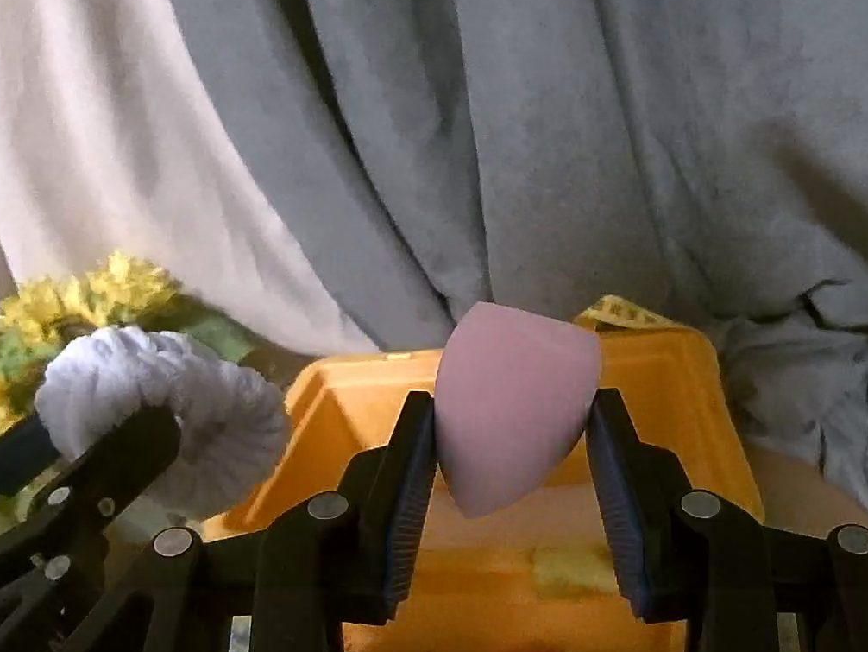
1. In a camera coordinate system whose z axis points into the scene, would the yellow sponge at (x=572, y=568) sit at a higher z than the pink teardrop sponge at (x=512, y=413)?
yes
2. Would the pink teardrop sponge at (x=512, y=413) need a longer hook than the yellow sponge at (x=572, y=568) to pull it in to the camera?
no
3. If this photo were printed on thin paper and viewed from the printed side, on which side would the yellow sponge at (x=572, y=568) be: left or right?
right
